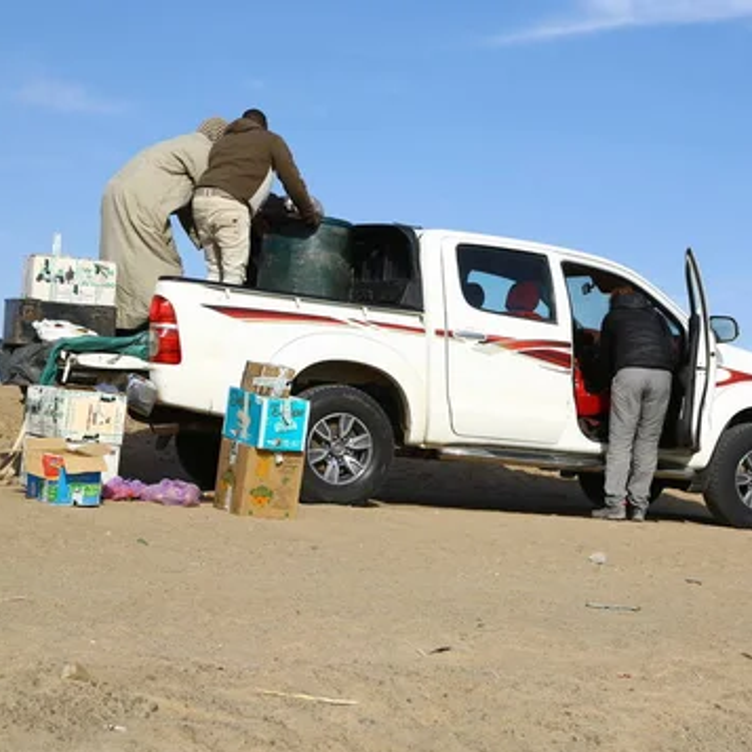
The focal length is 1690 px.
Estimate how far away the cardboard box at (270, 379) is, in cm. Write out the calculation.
Edges: (241, 374), (292, 384)
Physical span ≈ 32.2 cm
Span in the image = √((292 - 241)² + (384 - 374)²) = 52 px
Depth = focal length · physical span / span in the image = 1690 · 32.2 / 52 = 1046.5 cm
